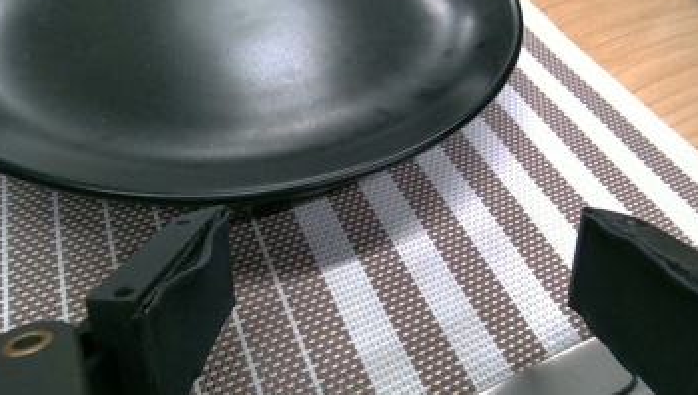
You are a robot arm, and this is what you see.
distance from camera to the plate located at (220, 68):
0.160 m.
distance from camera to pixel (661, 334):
0.068 m.
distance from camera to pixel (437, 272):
0.122 m.
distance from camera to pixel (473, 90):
0.132 m.
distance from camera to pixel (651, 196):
0.144 m.
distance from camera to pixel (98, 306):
0.060 m.
